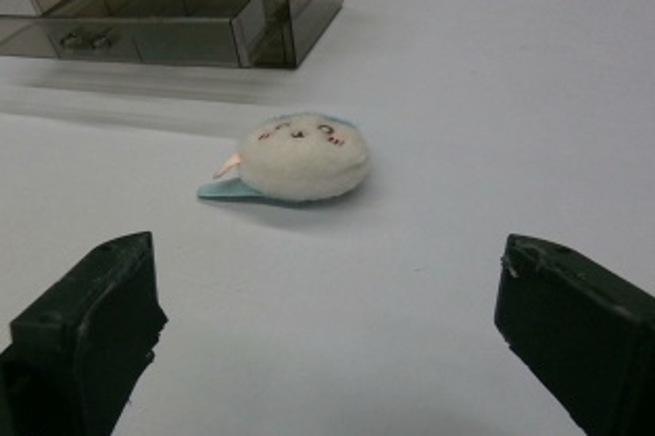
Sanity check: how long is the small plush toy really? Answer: 2.6 inches.
